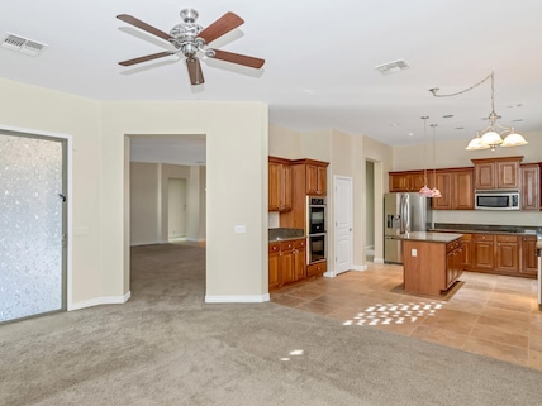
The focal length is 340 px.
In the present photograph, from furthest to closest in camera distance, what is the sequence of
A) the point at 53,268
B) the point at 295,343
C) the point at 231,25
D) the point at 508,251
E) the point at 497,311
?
the point at 508,251 → the point at 497,311 → the point at 53,268 → the point at 295,343 → the point at 231,25

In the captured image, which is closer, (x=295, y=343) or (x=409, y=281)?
(x=295, y=343)

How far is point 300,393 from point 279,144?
5.07 m

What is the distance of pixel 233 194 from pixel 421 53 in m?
2.86

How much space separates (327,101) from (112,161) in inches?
134

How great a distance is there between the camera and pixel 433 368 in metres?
3.19

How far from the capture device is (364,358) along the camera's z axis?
3.32 m

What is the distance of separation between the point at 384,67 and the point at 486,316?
11.4ft

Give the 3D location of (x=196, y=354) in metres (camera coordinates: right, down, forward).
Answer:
(-0.75, 1.51, 3.20)

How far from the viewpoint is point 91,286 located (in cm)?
460

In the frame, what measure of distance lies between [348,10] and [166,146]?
22.4ft

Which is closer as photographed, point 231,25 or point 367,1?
point 231,25

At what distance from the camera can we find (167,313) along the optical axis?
4.45 meters

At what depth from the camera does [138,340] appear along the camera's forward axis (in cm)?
347

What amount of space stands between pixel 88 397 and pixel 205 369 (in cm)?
98

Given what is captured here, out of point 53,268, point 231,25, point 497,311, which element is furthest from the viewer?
point 497,311

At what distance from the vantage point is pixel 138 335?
3610 mm

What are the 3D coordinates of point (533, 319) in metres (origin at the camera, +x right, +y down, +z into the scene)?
(3.32, 1.52, 4.77)

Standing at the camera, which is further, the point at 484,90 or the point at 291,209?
the point at 291,209

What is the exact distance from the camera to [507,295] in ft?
19.8

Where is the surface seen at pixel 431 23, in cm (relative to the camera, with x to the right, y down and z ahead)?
(136, -156, 327)

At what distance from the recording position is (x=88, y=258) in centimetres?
458

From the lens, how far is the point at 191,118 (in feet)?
16.7
